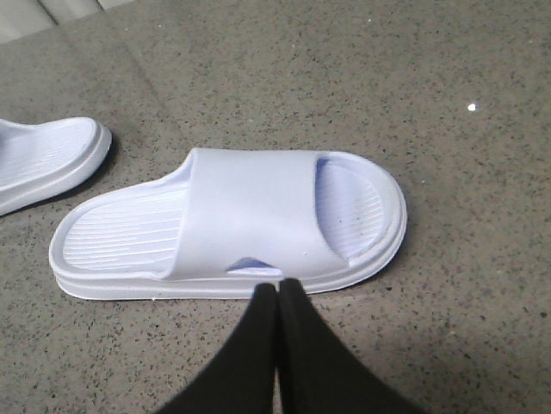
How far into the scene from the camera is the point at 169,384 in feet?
0.800

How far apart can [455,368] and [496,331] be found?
1.09 inches

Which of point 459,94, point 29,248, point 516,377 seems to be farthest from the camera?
point 29,248

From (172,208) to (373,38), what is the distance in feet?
0.756

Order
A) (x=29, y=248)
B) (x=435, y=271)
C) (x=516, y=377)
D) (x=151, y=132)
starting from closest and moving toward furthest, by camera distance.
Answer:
(x=516, y=377) < (x=435, y=271) < (x=29, y=248) < (x=151, y=132)

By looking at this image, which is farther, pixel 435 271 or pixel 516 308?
pixel 435 271

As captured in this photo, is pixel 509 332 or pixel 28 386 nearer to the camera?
pixel 509 332

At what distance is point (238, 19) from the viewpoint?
0.460 metres

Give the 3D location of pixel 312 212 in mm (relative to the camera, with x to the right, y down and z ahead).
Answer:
(18, 8, 234)

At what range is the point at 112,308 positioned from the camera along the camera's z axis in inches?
11.31

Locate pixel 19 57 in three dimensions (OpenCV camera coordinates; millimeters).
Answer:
(-347, -188, 569)

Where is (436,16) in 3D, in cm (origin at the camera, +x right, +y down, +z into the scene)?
(13.5, -15.6, 36.6)

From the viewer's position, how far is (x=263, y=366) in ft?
0.244

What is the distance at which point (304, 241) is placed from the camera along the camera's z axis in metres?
0.227

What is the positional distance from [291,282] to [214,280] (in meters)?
0.144

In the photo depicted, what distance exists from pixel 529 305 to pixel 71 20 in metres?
0.637

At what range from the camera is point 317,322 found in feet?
0.296

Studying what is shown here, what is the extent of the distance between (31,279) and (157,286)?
0.129 metres

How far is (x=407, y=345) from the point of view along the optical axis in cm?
21.8

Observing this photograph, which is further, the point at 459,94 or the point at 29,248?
the point at 29,248

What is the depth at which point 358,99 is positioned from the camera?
33.5cm

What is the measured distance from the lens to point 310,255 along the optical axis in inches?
8.90

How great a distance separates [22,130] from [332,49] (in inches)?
11.84
